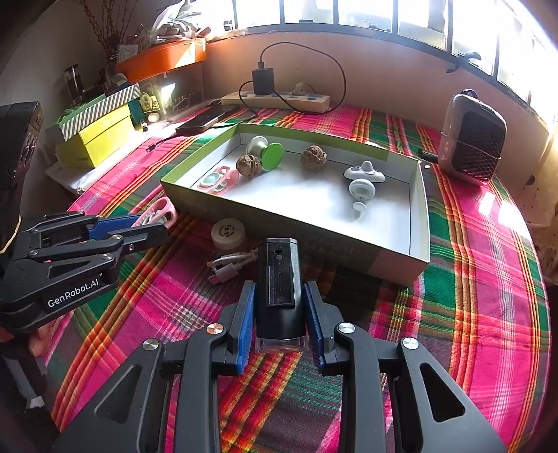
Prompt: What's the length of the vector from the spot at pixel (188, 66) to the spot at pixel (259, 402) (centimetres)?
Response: 69.0 centimetres

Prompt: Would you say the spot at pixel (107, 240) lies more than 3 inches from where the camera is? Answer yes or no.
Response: yes

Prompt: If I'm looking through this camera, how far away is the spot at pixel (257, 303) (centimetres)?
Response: 10.6 centimetres

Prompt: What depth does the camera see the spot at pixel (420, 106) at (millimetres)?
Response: 363 millimetres

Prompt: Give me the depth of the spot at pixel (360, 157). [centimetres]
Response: 22.9 centimetres

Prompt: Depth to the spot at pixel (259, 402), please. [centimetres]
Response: 9.9 centimetres

